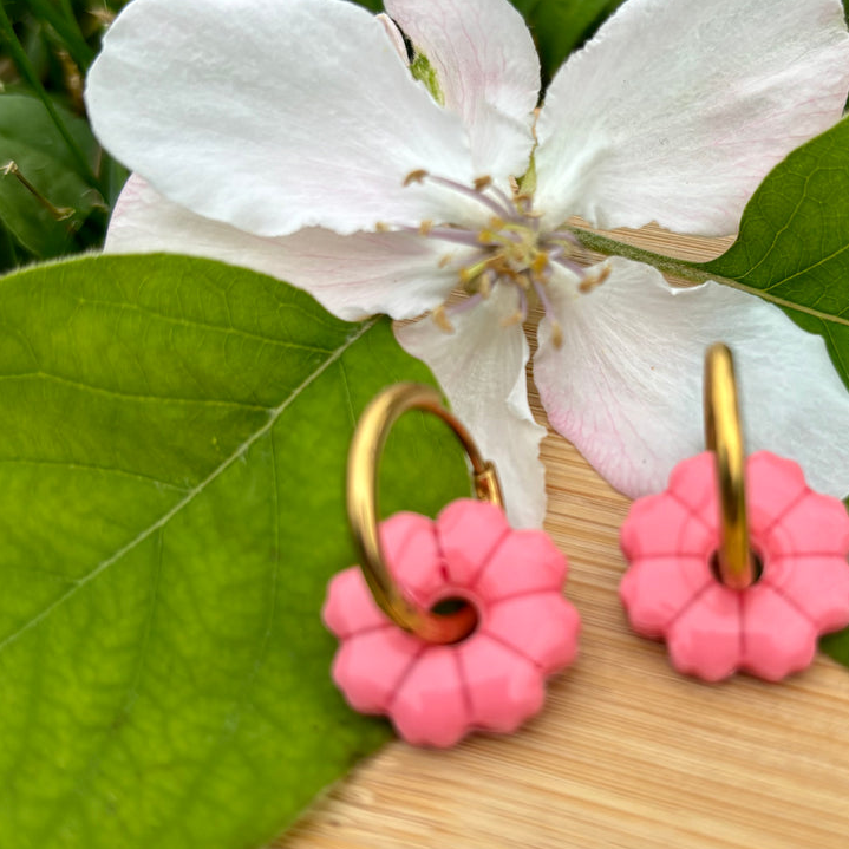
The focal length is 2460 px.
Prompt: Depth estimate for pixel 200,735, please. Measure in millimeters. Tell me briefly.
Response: Along the camera's viewing axis, pixel 200,735 is 144 millimeters out.

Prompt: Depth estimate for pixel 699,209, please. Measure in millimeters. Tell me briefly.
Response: Along the camera's viewing axis, pixel 699,209 is 158 millimeters out.

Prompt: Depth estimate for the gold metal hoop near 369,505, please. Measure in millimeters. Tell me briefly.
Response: Along the camera's viewing axis, the gold metal hoop near 369,505 is 140 millimeters out.

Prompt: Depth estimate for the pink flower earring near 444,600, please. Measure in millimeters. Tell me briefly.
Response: Along the camera's viewing axis, the pink flower earring near 444,600 is 151 millimeters out.

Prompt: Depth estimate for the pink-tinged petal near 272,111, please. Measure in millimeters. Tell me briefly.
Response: Along the camera's viewing axis, the pink-tinged petal near 272,111 is 152 millimeters out.

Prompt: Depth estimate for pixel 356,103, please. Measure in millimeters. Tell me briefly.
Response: Along the camera's viewing axis, pixel 356,103 is 153 millimeters out.

